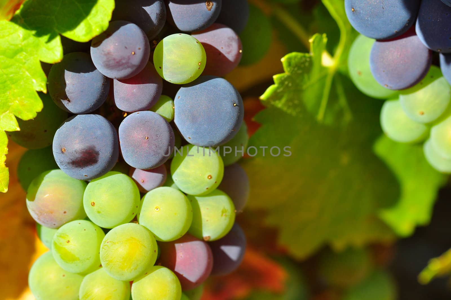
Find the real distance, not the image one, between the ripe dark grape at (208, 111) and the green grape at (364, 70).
Approximately 4.3cm.

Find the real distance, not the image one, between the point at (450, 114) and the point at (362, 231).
Approximately 5.7cm.

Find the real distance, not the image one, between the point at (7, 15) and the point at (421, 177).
Approximately 11.7cm.

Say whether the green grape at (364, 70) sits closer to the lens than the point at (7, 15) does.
No

